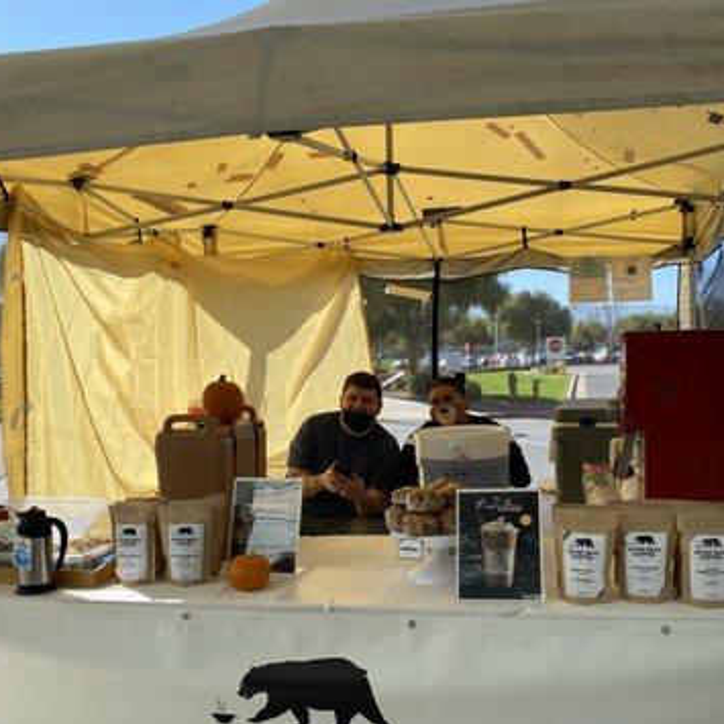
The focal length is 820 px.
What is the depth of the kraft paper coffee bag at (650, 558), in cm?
178.3
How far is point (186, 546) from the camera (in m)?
1.99
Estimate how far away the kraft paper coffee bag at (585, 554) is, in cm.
178.1
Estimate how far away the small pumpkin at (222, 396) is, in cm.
299.6
